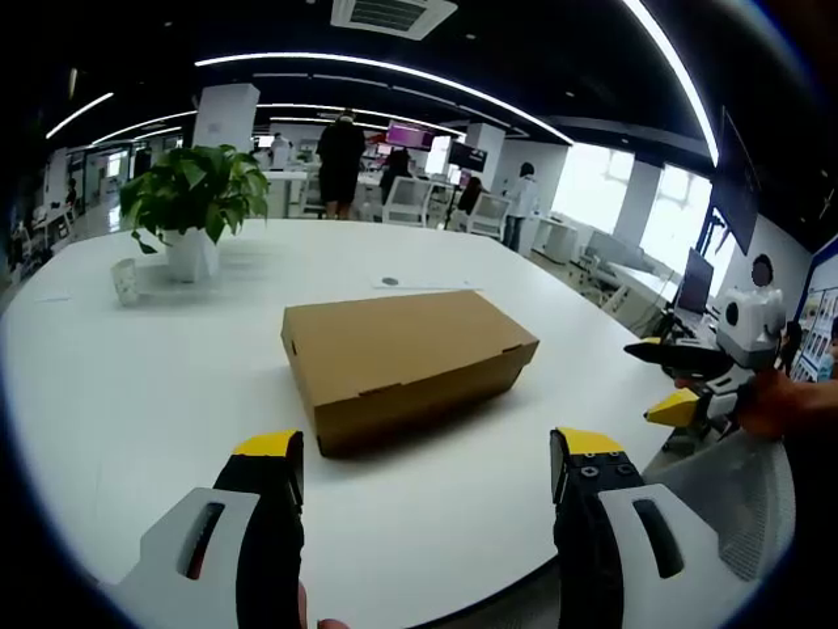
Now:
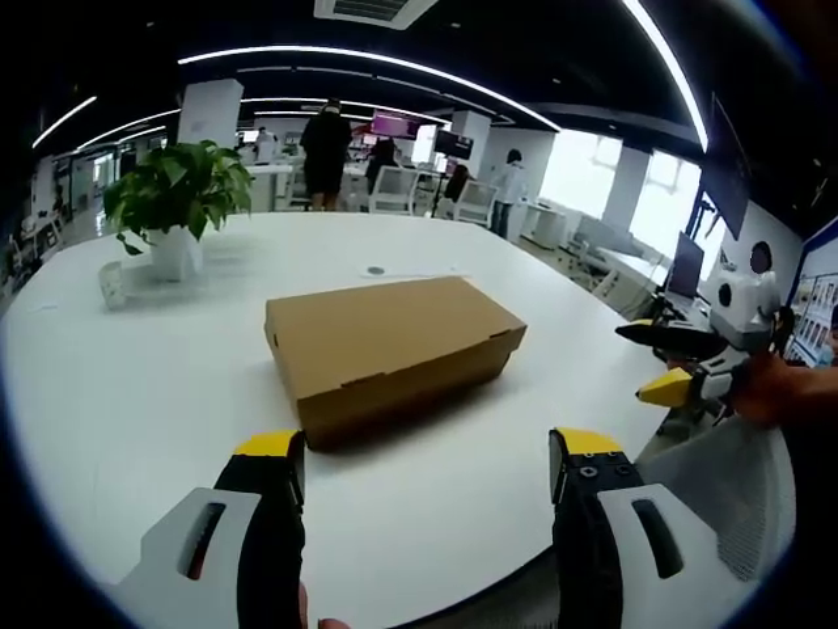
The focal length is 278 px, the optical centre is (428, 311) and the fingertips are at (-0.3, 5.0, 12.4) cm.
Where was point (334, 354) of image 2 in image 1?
[350, 364]
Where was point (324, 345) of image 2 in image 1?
[340, 354]
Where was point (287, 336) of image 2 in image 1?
[304, 343]
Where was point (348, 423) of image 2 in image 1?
[362, 432]
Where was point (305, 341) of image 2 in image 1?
[322, 349]
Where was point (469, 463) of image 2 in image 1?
[478, 473]
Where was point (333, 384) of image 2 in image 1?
[350, 393]
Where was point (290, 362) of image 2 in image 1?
[306, 369]
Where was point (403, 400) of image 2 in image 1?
[417, 410]
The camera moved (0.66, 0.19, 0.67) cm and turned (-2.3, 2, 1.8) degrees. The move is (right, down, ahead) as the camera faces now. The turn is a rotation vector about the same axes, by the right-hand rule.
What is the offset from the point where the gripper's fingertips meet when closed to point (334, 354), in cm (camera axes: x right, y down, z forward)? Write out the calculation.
Match in image 1: (350, 364)
Lens distortion: small
With the camera's turn undone = (350, 364) rotated by (2.3, -2, -1.8) degrees = (342, 356)
Disparity in x = 342 − 334 = 8 px, too small to triangulate
Depth ≈ 24.0 cm
Right of the camera ≈ -8.6 cm
Down from the camera ≈ 3.9 cm
Offset = (right, down, depth) − fingertips = (-8.6, 3.9, 24.0) − (-0.3, 5.0, 12.4) = (-8.3, -1.1, 11.6) cm
Between the fingers? no
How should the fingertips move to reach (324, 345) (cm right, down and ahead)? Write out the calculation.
Match in image 1: (340, 354)
Lens distortion: small
With the camera's turn undone = (340, 354) rotated by (2.3, -2, -1.8) degrees = (331, 346)
Disparity in x = 331 − 324 = 7 px, too small to triangulate
Depth ≈ 24.8 cm
Right of the camera ≈ -9.9 cm
Down from the camera ≈ 3.1 cm
Offset = (right, down, depth) − fingertips = (-9.9, 3.1, 24.8) − (-0.3, 5.0, 12.4) = (-9.6, -1.9, 12.4) cm
Between the fingers? no
